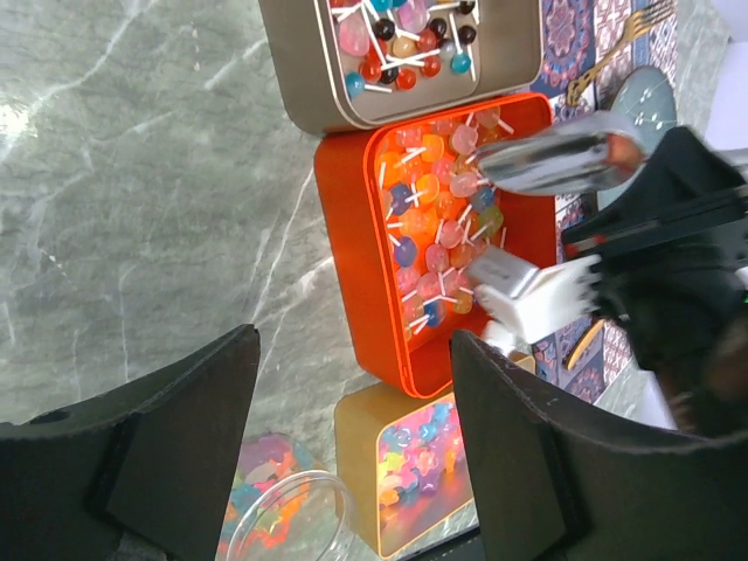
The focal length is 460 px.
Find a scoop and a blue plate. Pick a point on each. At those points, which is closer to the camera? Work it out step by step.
Scoop: at (593, 152), depth ≈ 30.7 cm
Blue plate: at (645, 98), depth ≈ 53.7 cm
Compare the depths: 30.7 < 53.7
Closer to the camera: scoop
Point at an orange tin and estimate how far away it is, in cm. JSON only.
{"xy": [369, 268], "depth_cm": 28.6}
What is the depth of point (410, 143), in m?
0.33
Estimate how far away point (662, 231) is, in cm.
24.0
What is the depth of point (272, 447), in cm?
30.6
